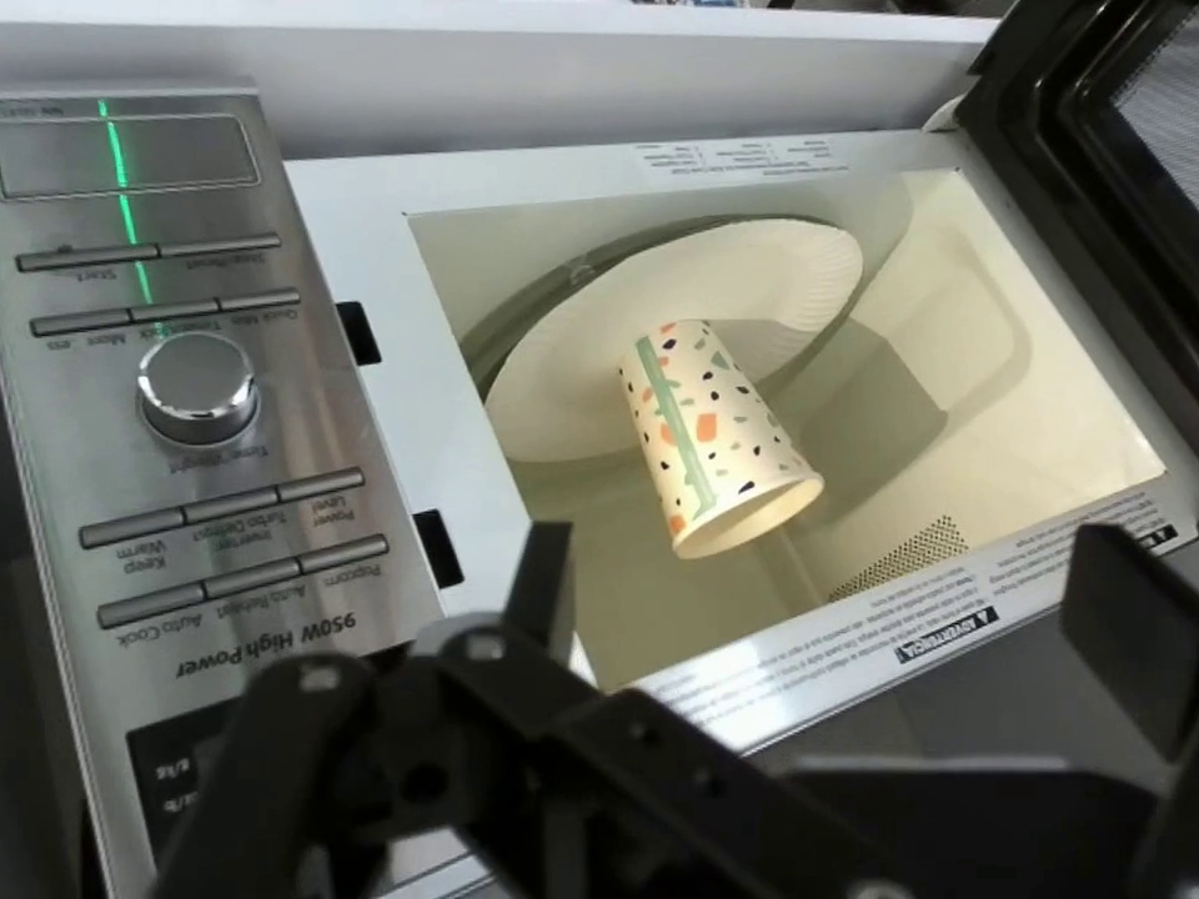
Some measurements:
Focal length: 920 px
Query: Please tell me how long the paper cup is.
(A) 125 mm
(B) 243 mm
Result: A
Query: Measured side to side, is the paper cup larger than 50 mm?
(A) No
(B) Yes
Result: B
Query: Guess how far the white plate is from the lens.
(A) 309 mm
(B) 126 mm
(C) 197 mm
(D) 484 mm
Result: D
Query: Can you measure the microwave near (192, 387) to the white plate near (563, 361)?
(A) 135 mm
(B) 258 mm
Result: B
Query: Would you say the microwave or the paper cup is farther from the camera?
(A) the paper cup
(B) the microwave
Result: A
